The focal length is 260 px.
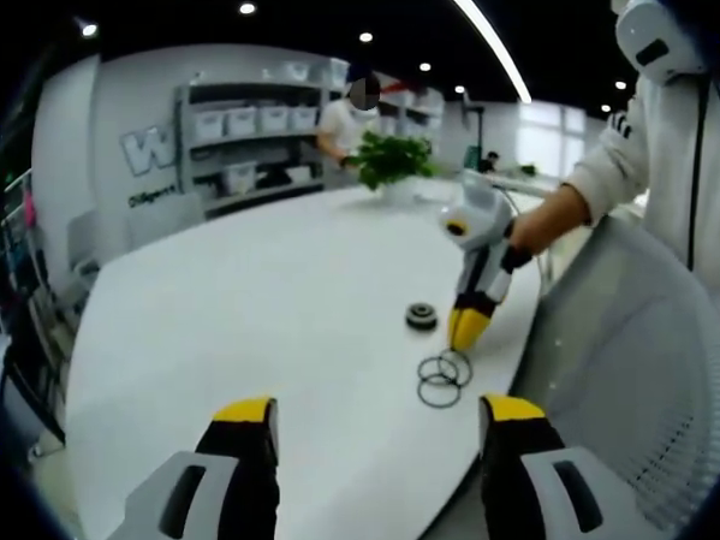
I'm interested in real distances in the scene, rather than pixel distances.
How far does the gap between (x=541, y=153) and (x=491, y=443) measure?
5.477 meters

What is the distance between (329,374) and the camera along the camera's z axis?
0.839 ft

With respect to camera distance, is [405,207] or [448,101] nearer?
[405,207]

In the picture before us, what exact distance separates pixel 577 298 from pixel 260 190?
2444 mm

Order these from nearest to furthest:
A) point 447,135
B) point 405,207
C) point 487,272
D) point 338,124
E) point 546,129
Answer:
1. point 487,272
2. point 405,207
3. point 338,124
4. point 546,129
5. point 447,135

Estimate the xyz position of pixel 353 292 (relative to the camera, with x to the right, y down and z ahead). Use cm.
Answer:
(-1.0, 3.6, 40.8)

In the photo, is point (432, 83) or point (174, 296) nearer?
point (174, 296)

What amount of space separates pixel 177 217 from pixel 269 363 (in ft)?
3.959

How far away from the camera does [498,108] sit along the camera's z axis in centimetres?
395.8

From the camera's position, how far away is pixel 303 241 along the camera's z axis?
0.653 m

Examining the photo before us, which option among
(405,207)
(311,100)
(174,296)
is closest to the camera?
(174,296)

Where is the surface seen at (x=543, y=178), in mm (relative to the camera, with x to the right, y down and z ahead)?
(3503, -1818, 3764)

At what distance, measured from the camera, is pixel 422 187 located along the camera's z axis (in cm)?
155.1

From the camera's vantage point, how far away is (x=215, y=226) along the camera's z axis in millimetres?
884

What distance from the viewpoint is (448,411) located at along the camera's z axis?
202 mm

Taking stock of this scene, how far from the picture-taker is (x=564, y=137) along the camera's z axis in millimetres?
3205

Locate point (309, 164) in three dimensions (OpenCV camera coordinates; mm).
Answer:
(-653, -1350, 3029)

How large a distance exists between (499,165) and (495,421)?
5568mm

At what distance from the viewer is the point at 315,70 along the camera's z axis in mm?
2188

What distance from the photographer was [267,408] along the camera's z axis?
0.293 feet

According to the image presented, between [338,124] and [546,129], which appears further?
[546,129]

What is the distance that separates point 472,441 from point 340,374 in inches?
5.94

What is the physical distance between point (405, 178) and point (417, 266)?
566mm
